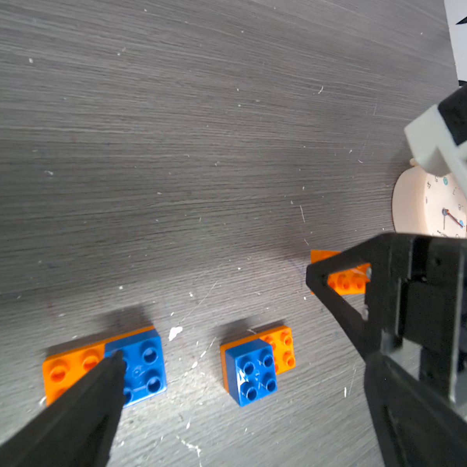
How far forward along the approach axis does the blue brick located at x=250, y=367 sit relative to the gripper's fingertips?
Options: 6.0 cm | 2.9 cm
6.0 cm
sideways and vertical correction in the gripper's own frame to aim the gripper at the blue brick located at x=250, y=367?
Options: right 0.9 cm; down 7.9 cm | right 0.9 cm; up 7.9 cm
right 0.9 cm; down 7.9 cm
